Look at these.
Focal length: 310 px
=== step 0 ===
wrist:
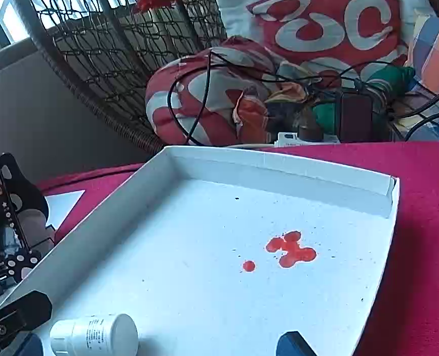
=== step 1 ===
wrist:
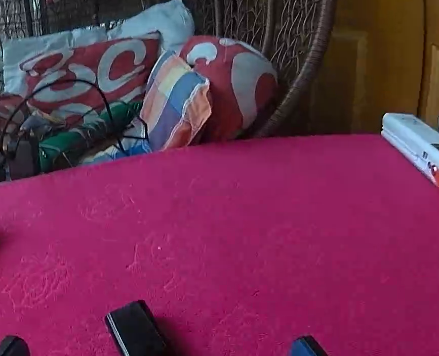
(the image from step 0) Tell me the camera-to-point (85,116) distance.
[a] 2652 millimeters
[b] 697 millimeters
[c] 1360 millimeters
[b]
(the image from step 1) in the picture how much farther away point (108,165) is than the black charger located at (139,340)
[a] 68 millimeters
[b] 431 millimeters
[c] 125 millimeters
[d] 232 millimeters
[d]
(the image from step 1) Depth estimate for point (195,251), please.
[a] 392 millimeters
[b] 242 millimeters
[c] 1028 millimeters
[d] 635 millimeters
[b]
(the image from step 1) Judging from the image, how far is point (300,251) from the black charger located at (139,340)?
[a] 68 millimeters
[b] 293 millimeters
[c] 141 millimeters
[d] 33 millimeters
[c]
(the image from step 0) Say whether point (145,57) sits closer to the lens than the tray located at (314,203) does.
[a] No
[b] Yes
[a]
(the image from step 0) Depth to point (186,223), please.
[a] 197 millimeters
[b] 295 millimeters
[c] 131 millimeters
[b]
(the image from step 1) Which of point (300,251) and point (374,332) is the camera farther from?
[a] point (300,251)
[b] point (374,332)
[a]
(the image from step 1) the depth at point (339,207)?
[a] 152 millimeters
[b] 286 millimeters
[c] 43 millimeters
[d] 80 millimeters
[b]
